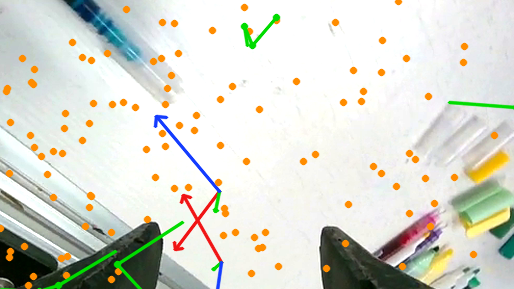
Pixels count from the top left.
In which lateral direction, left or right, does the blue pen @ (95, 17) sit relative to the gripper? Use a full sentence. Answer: In the photo, the blue pen @ (95, 17) is found to the left of the gripper.
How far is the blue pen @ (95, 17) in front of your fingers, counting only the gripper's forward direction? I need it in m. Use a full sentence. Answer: The fingertips would draw even with the blue pen @ (95, 17) after a forward move of 0.09 m.
